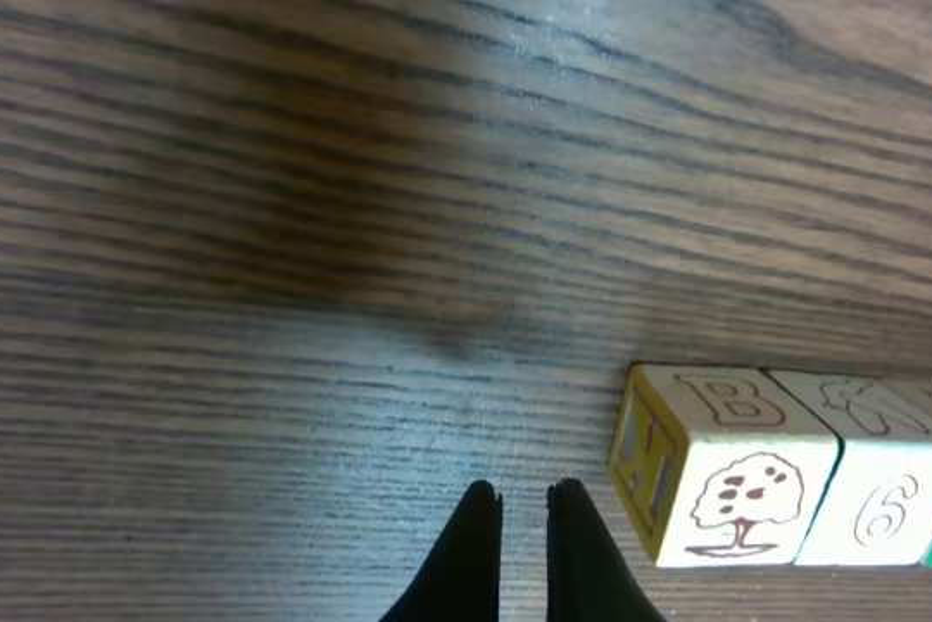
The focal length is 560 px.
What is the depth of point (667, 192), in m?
0.11
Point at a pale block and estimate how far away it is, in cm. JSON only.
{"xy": [906, 460], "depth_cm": 10.5}
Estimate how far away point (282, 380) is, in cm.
11.1
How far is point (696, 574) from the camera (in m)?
0.15
